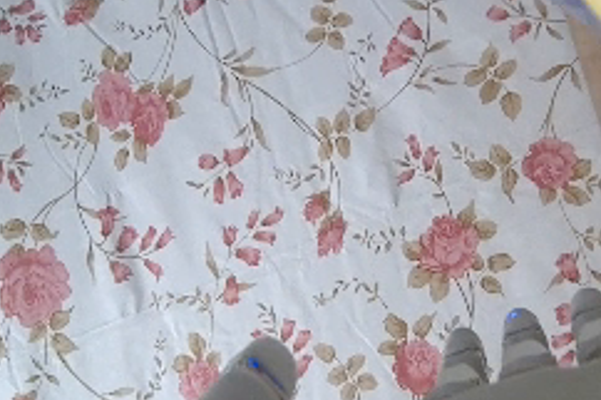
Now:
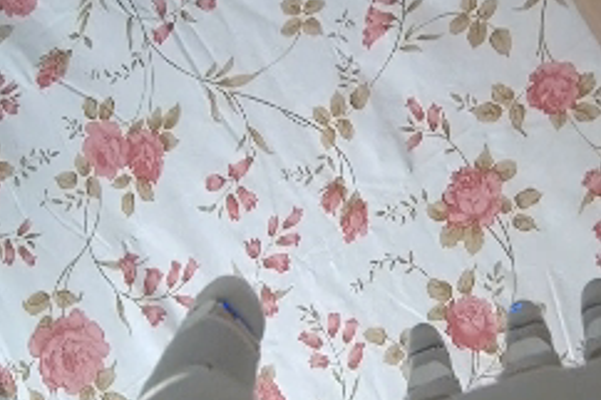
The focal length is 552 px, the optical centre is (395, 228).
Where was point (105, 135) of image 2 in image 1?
[116, 87]
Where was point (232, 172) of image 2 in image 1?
[226, 157]
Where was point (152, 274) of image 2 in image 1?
[128, 232]
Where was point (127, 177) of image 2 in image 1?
[127, 133]
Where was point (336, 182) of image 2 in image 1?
[322, 195]
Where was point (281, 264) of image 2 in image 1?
[252, 258]
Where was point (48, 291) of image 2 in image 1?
[26, 221]
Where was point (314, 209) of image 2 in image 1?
[295, 215]
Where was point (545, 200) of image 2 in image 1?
[516, 268]
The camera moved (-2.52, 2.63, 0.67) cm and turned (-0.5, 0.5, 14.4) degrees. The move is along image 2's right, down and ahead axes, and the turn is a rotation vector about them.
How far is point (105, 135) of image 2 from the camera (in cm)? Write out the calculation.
In image 1: (116, 87)
Lens distortion: small, but non-square pixels can throw off triangulation
Estimated depth ≈ 59.7 cm
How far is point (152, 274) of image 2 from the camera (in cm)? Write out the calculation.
In image 1: (128, 232)
Lens distortion: small
With the camera's turn undone = (128, 232) rotated by (0.5, -0.5, -14.4) degrees = (131, 294)
Shift in x = 131 - 152 = -21 px
Pixels from centre = 131 - 395 = -264 px
Depth = (focal length × move right - pixels from centre × move ahead) / shift = (552 × (-2.52) - (-264) × 0.67) / (-21) = (-1391.04 - (-176.88)) / (-21) = -1214.16 / (-21) = 57.8 cm
